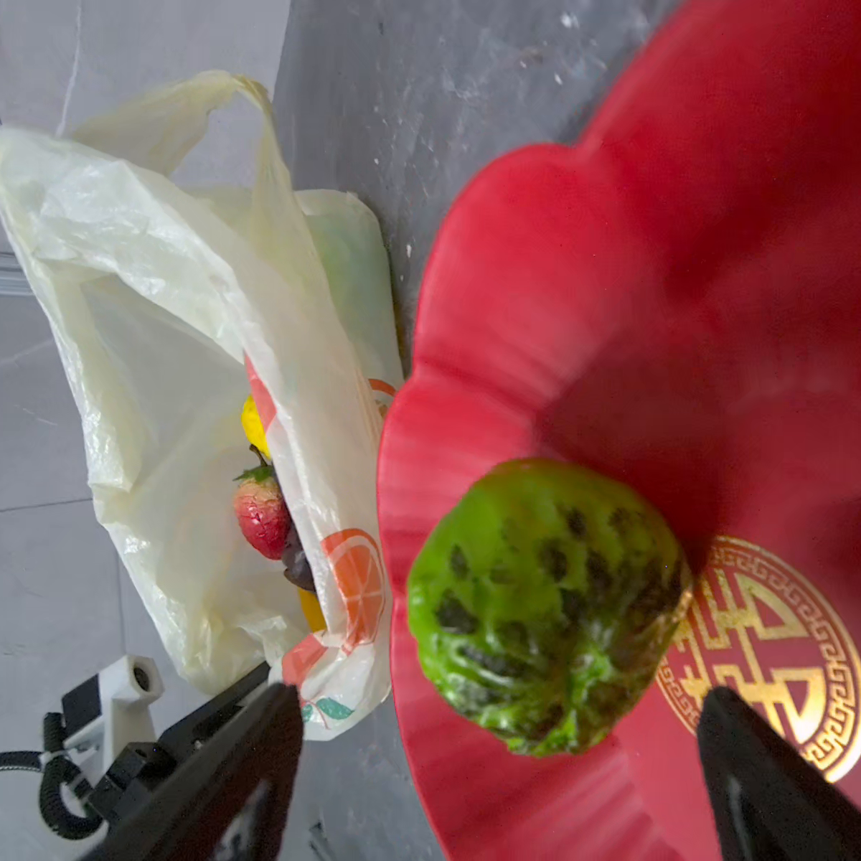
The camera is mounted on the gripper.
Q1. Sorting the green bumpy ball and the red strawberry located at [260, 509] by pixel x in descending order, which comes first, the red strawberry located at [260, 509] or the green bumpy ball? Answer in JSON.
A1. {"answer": "the green bumpy ball"}

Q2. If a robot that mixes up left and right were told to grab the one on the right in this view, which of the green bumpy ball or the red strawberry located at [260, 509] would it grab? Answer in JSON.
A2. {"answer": "the red strawberry"}

